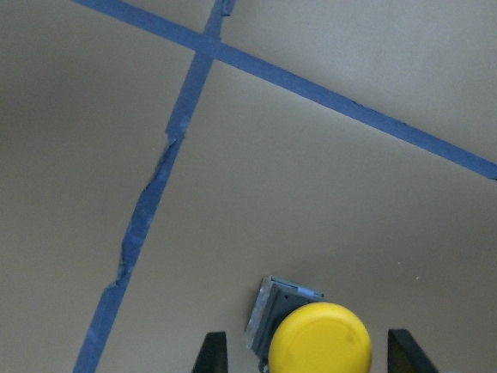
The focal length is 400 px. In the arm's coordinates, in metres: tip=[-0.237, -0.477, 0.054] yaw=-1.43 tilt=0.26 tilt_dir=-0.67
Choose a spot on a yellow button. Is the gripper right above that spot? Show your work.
Yellow button: pixel (319, 355)
Going straight down, the gripper lands at: (306, 353)
Offset right in the image ≈ 0.001 m
Offset up in the image ≈ 0.003 m
Image right, in the arm's axes = (cos(yaw), sin(yaw)) = (cos(-1.43), sin(-1.43)) = (0.140, -0.990)
Image up, in the arm's axes = (-sin(yaw), cos(yaw)) = (0.990, 0.140)
Move = offset right × image right + offset up × image up = 0.001 × (0.140, -0.990) + 0.003 × (0.990, 0.140) = (0.003, -0.001) m
Target = tip + move = (-0.237, -0.477) + (0.003, -0.001) = (-0.234, -0.478) m
Length of the move = √(0.003² + (-0.001)²) = 0.003 m
Lined up (within 0.02 m)? 0.003 < 0.02, so yes
